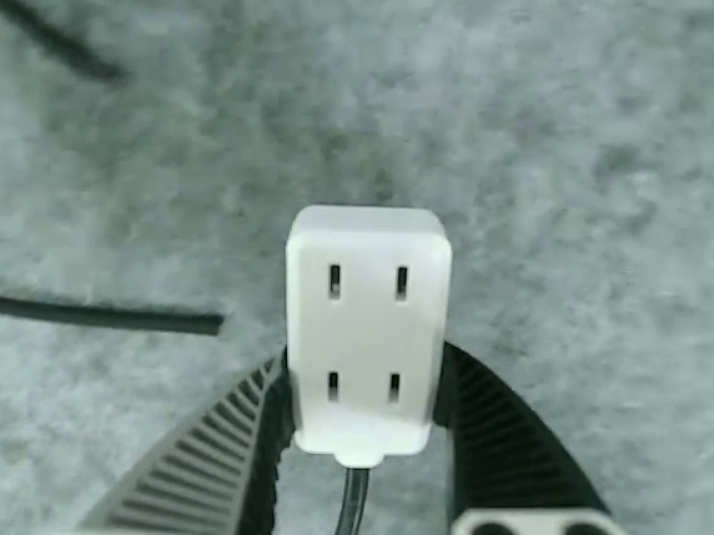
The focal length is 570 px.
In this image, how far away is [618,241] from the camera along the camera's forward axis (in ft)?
0.47

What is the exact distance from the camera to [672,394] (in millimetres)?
171

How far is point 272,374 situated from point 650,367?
0.12 m

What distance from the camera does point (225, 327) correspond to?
154 mm

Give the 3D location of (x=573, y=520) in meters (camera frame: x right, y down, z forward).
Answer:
(0.029, 0.033, 0.075)

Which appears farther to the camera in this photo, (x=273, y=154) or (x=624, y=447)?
(x=624, y=447)

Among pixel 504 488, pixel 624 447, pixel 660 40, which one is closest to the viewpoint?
pixel 504 488

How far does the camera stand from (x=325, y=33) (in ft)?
0.38

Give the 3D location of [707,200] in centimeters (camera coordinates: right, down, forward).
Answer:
(8.5, -1.6, 13.8)

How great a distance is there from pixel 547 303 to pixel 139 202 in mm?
107

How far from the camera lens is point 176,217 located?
5.40 inches

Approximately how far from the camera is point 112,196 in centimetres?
13.4

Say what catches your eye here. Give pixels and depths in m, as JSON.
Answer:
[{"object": "white socket block", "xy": [370, 309], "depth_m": 0.107}]

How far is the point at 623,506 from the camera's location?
19.7cm

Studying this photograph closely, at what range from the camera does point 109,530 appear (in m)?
0.08

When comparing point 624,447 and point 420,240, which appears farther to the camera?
point 624,447

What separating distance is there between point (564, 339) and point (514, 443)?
0.07 meters
